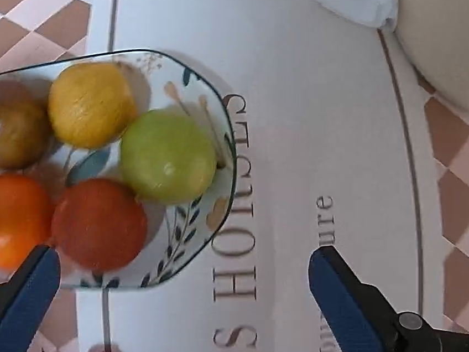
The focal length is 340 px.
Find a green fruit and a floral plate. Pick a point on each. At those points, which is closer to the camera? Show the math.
Green fruit: at (168, 158), depth: about 17.4 cm
Floral plate: at (180, 230), depth: about 20.6 cm
Compare the depths: 17.4 < 20.6
Answer: green fruit
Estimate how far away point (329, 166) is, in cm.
21.8
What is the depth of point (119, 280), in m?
0.19
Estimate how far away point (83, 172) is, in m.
0.23
